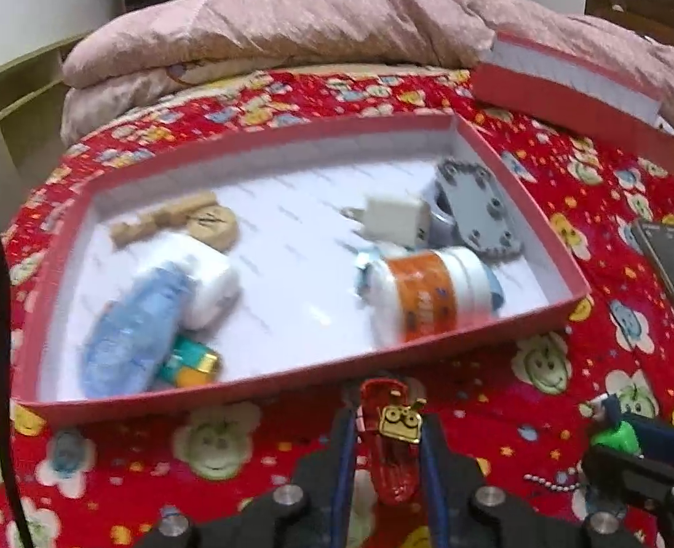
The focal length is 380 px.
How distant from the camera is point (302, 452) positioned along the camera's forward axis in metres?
0.141

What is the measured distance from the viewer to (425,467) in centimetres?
8.9

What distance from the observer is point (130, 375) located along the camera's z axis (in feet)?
0.482

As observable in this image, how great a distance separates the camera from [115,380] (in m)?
0.145

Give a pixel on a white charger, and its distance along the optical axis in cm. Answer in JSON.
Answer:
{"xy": [398, 217], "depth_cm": 18.2}

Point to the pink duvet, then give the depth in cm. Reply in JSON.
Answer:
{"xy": [336, 23], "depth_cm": 60.4}

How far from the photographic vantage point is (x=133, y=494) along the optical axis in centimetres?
12.8

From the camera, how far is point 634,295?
0.602 ft

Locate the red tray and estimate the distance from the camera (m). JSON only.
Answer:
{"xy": [300, 377], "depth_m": 0.139}

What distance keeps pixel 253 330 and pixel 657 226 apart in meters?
0.316

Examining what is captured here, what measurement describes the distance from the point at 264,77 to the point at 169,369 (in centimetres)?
45.9

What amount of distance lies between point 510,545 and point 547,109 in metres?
0.436

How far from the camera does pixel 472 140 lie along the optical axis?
0.799 ft

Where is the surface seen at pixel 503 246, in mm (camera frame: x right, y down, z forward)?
(93, -17, 198)

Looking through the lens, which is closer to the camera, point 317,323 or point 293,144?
point 317,323

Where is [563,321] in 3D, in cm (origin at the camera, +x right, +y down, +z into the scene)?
(11.4, 2.1, 16.4)

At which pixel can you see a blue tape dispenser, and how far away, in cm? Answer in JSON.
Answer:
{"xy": [133, 330], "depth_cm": 15.2}

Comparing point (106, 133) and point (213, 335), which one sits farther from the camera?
point (106, 133)

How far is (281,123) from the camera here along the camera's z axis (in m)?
0.351

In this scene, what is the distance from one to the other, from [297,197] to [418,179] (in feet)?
0.273

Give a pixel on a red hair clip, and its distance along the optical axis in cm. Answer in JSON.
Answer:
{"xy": [390, 448], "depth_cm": 10.4}

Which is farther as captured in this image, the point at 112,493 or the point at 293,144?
the point at 293,144

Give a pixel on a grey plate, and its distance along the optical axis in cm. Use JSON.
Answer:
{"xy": [481, 208], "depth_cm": 21.4}
